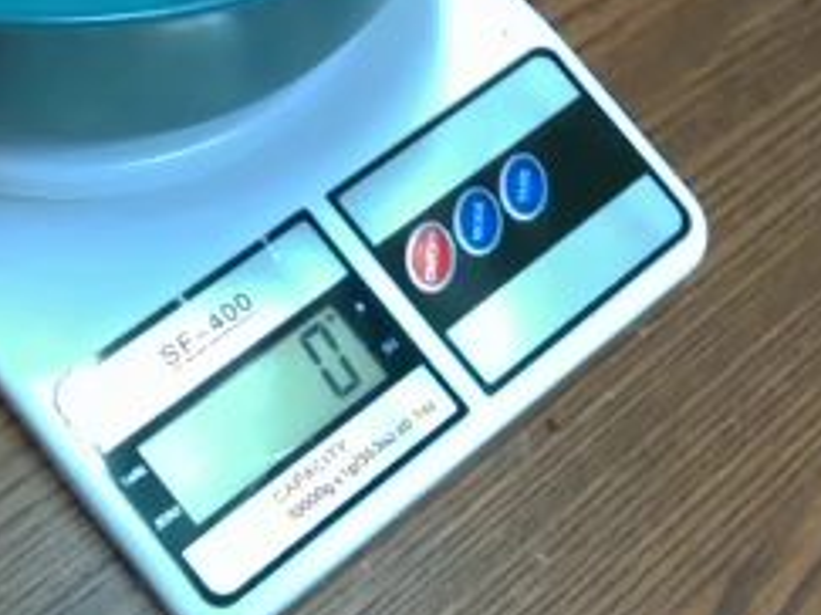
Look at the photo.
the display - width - 0.02 metres
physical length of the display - 0.05 metres
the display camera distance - 0.23 metres
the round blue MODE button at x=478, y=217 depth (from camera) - 0.24 metres
